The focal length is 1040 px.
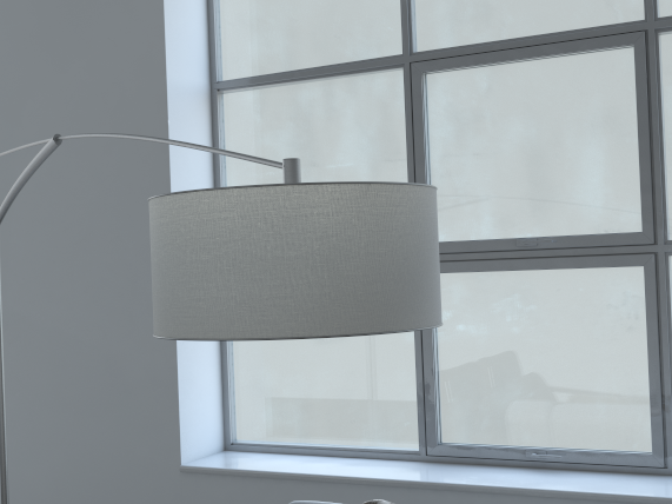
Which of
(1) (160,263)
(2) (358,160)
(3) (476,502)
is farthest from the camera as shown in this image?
(2) (358,160)

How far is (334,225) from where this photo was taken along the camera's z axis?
4.47ft

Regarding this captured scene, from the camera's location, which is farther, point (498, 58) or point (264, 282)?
point (498, 58)

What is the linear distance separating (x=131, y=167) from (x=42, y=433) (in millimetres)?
1223

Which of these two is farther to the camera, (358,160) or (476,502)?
(358,160)

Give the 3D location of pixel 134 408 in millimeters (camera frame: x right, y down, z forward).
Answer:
(-823, 637, 4233)

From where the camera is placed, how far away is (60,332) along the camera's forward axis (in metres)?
4.40

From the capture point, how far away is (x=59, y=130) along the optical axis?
4402 mm

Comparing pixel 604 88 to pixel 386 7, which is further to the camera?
pixel 604 88

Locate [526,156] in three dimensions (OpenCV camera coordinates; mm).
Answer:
(3298, -1663, 18239)

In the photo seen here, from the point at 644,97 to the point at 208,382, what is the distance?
6.71ft

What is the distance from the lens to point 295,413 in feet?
50.2

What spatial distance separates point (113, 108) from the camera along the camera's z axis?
4.28 metres

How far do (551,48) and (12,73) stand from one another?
231 centimetres

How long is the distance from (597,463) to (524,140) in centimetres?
1492

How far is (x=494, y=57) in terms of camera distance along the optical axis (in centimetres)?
390

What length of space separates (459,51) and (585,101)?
15.8 metres

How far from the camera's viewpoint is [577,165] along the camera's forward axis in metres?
18.8

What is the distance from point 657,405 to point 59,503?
8.11 ft

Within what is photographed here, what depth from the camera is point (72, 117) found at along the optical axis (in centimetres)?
437

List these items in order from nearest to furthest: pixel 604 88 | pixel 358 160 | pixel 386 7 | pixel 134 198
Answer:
1. pixel 134 198
2. pixel 358 160
3. pixel 386 7
4. pixel 604 88

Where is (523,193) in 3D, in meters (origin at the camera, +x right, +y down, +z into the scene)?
(3.24, -1.01, 18.25)

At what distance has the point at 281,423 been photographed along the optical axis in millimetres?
15421
